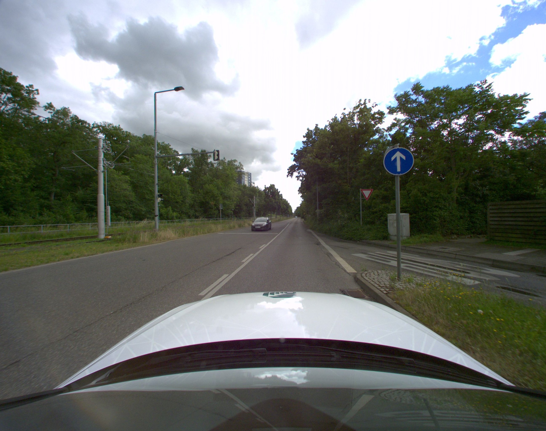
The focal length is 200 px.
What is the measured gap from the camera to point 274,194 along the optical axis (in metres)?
58.1

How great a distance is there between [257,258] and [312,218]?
23823 mm

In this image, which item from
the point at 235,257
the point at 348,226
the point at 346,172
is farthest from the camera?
the point at 346,172

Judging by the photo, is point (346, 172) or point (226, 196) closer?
point (346, 172)

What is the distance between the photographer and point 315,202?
79.9ft

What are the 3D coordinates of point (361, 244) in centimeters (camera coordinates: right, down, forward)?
(479, 168, 1160)

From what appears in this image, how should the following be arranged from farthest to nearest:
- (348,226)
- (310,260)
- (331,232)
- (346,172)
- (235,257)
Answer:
(346,172) → (331,232) → (348,226) → (235,257) → (310,260)

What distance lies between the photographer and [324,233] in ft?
60.0

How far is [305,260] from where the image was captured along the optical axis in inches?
284

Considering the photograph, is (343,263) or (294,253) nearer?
(343,263)

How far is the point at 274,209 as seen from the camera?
57923mm

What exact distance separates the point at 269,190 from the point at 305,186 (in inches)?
1241

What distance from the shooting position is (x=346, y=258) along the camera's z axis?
24.3ft

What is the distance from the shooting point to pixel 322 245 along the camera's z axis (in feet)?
35.5

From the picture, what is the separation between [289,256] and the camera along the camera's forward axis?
7.97 meters

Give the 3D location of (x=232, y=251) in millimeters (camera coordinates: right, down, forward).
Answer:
(-2014, 1644, 9178)

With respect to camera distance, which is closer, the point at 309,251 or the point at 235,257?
the point at 235,257

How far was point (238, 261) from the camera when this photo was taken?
6.91 m

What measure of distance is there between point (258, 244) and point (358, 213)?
8273mm

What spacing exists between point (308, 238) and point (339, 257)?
7185mm

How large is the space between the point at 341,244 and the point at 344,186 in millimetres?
12019

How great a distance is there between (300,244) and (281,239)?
2.75m

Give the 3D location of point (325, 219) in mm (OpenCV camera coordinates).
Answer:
(4575, 480, 19082)
